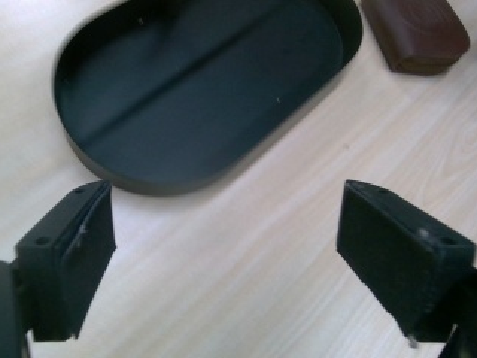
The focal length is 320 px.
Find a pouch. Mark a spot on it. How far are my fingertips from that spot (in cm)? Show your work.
Where the fingertips would meet: at (223, 197), depth ≈ 11.2 cm
Pouch: at (416, 30), depth ≈ 31.2 cm
Ahead = object depth - fingertip depth = 31.2 - 11.2 = 20.0 cm
Right of the fingertips ≈ 20.8 cm
Down from the fingertips ≈ -15.1 cm
Distance = √(ahead² + right² + down²) = √(20.0² + 20.8² + (-15.1)²) = 32.6 cm
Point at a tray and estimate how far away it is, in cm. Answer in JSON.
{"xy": [206, 82], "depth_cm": 27.6}
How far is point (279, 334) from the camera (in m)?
0.214
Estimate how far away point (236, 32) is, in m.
0.302
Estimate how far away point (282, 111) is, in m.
0.280
